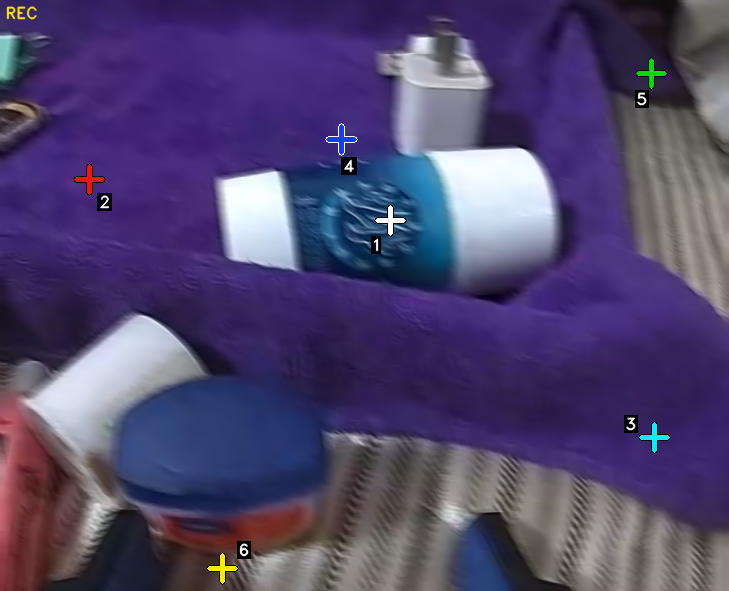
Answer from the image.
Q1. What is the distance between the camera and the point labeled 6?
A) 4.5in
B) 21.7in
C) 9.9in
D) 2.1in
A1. A

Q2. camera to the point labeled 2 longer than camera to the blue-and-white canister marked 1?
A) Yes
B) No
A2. A

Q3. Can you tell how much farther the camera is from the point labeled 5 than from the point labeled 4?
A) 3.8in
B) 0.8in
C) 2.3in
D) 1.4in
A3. D

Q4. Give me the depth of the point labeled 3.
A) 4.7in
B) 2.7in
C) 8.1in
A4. A

